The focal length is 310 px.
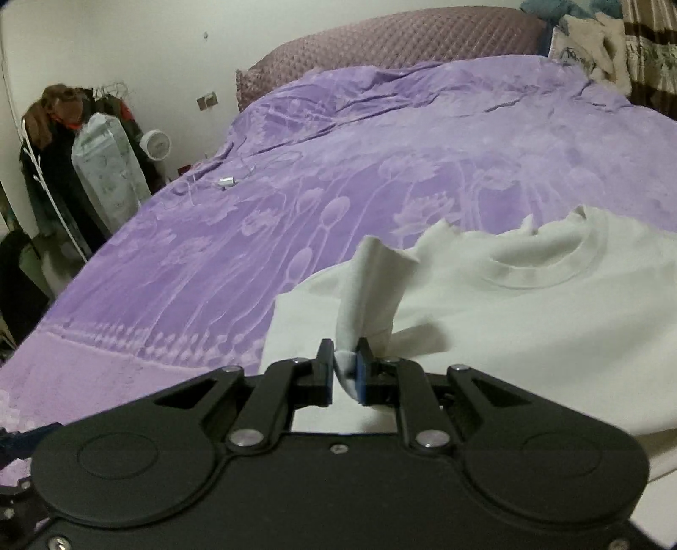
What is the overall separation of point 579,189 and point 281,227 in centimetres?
44.3

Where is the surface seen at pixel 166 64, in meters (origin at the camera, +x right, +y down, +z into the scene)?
(-1.310, -1.556, 1.663)

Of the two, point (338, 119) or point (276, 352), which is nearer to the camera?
point (276, 352)

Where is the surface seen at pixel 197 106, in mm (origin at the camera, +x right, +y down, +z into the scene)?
(-1068, -1225, 1885)

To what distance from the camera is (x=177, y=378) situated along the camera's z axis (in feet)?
0.861

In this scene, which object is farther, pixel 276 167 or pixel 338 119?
pixel 338 119

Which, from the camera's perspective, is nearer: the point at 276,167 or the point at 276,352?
the point at 276,352

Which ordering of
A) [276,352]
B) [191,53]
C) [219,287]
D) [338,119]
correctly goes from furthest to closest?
[191,53], [338,119], [219,287], [276,352]

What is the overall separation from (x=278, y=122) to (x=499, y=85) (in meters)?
0.905

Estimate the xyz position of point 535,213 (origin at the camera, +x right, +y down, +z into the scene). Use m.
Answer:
(0.225, -0.072, 0.313)

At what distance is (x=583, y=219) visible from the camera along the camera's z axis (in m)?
0.261

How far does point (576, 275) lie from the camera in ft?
0.735

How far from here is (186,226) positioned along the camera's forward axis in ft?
2.019

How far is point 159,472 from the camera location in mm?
42

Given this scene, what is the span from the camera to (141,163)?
1604 millimetres

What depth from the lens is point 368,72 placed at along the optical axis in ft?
3.657

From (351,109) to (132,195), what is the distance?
1.191m

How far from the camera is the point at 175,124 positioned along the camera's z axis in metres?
1.978

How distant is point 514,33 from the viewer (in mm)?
1091

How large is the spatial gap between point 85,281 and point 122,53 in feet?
7.733

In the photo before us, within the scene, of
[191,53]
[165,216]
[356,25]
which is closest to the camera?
[165,216]

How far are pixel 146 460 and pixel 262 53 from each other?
2.199 m

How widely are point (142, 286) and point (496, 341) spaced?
0.505 m
